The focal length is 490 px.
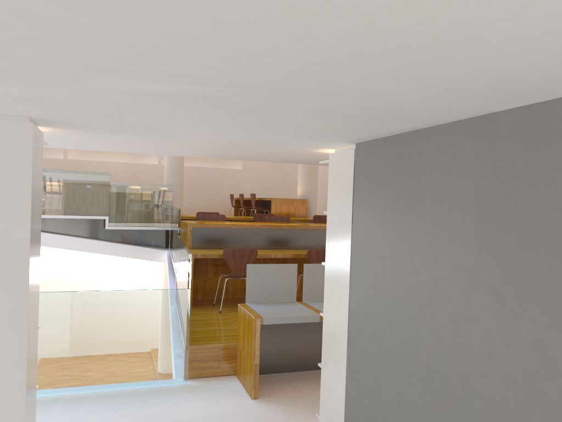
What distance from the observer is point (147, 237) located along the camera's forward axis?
8.97 metres

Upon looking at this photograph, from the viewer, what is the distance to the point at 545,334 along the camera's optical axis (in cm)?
151

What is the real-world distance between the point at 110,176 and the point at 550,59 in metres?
11.9

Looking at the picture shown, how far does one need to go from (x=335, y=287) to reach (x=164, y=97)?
1.69 m

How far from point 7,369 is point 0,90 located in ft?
4.09

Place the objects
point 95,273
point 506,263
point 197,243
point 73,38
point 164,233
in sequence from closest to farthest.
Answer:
point 73,38 → point 506,263 → point 197,243 → point 164,233 → point 95,273

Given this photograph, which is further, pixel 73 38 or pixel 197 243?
pixel 197 243

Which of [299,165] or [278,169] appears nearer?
[299,165]

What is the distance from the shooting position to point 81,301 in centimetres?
362

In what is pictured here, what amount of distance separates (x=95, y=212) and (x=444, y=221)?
294 inches

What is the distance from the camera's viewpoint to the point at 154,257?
876 cm

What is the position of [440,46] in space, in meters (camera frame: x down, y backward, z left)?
(-0.36, -1.06, -0.35)

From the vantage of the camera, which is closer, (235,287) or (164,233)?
(235,287)

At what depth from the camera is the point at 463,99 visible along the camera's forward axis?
5.10 feet

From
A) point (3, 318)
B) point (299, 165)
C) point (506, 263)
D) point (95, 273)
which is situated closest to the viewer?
point (506, 263)

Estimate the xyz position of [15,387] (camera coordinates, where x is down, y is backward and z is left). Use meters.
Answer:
(0.81, -2.24, 1.22)

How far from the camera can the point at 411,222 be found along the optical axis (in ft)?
7.24

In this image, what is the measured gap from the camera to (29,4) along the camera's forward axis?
2.98 ft

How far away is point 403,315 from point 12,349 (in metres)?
1.80

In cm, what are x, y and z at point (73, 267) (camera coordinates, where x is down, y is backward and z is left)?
(139, -1189, 506)

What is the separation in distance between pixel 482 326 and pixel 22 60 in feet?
5.60

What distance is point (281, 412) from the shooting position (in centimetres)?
343

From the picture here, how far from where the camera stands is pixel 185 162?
42.0 ft
